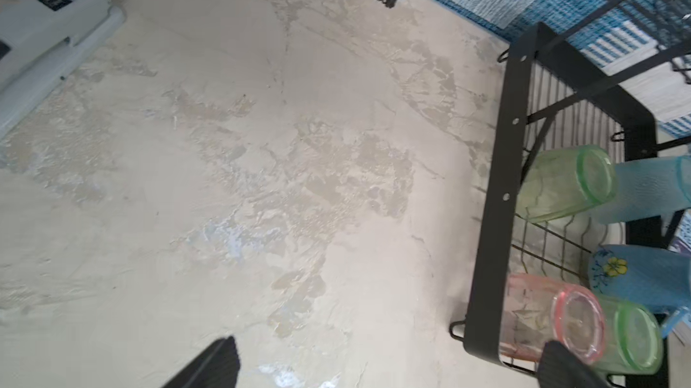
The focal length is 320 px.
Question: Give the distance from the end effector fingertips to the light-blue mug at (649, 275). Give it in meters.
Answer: 0.43 m.

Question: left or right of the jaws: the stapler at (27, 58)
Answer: Left.

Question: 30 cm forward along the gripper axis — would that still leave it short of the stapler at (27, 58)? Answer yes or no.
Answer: No.

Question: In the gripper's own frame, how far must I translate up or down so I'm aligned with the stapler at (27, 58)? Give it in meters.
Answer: Up by 0.05 m.

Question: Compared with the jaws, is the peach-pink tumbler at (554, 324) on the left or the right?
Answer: Right.

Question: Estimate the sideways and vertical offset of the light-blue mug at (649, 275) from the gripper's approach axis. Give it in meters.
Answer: Right by 0.31 m / down by 0.19 m.

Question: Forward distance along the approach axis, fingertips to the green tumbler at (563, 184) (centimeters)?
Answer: 25 cm.

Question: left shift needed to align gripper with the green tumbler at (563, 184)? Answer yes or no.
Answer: No.

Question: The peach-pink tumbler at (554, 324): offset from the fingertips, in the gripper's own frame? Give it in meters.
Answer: Right by 0.14 m / down by 0.15 m / forward by 0.13 m.

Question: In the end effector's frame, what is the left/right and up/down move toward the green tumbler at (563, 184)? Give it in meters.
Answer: Right by 0.19 m / down by 0.08 m.

